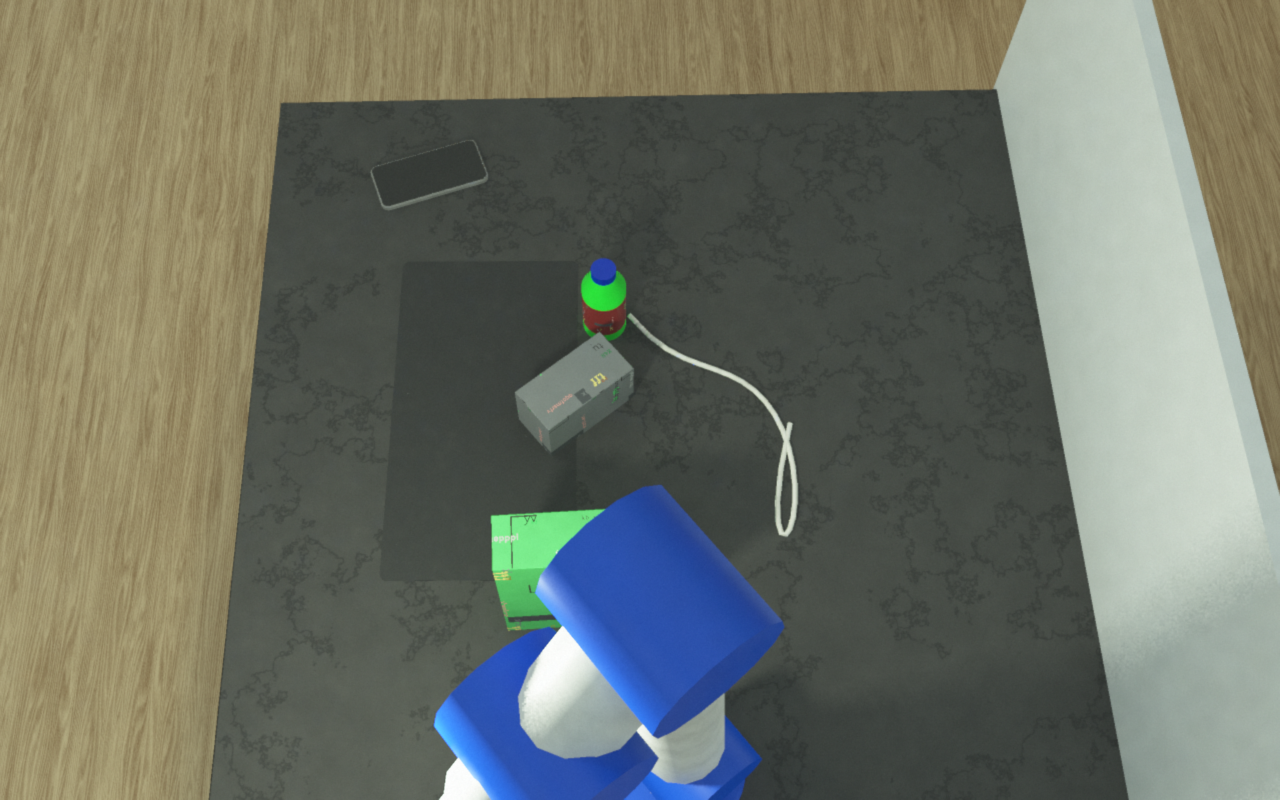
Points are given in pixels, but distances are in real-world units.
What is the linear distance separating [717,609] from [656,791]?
1.921 feet

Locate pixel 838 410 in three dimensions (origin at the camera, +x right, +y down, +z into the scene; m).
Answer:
(0.243, 0.013, 1.670)

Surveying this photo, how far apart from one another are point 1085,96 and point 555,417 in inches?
27.72

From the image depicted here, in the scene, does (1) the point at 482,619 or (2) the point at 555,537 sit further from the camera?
(1) the point at 482,619

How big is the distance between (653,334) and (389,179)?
41.5 centimetres

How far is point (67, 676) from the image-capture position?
2198mm

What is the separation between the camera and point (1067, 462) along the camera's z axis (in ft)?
5.376

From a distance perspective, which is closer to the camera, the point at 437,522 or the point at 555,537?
the point at 555,537

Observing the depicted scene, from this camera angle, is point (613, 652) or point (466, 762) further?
point (466, 762)

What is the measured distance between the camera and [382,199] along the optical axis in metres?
1.789

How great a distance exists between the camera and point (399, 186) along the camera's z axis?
1.798 metres

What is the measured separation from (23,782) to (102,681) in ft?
0.608

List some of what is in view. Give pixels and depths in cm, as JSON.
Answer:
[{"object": "phone", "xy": [429, 174], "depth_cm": 180.7}, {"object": "bottle", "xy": [604, 300], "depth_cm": 162.6}]

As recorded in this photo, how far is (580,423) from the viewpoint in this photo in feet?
5.318

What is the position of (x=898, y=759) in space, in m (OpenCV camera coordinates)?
(0.281, 0.391, 1.485)

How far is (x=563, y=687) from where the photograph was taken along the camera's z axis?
85.7 centimetres

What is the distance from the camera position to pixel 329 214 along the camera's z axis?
1.787 m

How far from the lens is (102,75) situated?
8.970ft
